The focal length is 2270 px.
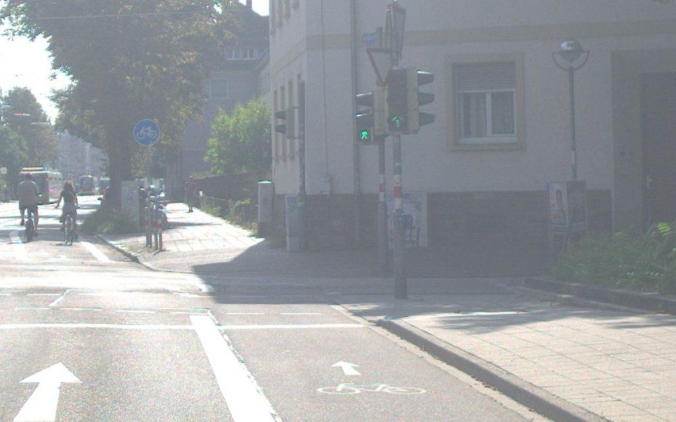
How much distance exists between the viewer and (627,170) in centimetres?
4194

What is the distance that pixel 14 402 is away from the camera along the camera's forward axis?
624 inches

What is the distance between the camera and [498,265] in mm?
39254

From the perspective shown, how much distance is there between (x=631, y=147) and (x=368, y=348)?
21216 mm

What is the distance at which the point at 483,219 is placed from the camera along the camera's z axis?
1688 inches

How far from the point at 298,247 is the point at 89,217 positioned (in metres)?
12.1

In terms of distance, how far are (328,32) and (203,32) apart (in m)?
28.7

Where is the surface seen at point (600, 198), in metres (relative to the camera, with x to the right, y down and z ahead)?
(4.56, -0.22, 39.68)

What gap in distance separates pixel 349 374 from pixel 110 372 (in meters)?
1.95

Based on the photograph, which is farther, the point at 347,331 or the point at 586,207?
the point at 586,207

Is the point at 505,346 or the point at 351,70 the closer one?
the point at 505,346

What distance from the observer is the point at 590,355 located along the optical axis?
18.4 metres

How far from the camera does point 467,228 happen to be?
43.0 metres

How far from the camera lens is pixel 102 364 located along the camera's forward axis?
19395 mm

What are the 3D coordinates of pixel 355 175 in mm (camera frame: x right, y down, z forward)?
(339, -681, 43557)

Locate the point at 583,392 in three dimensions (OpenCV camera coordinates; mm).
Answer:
(1676, 1233, 15554)

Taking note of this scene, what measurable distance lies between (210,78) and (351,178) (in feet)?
120

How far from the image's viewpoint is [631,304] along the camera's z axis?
24738 mm

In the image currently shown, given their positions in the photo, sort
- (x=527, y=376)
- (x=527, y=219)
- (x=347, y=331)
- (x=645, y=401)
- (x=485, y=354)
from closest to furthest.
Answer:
1. (x=645, y=401)
2. (x=527, y=376)
3. (x=485, y=354)
4. (x=347, y=331)
5. (x=527, y=219)

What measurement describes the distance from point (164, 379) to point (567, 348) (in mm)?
3507

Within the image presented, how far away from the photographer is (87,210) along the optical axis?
57.5 meters

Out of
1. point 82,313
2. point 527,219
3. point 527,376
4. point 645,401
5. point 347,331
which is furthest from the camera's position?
point 527,219

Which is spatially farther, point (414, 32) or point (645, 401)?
point (414, 32)
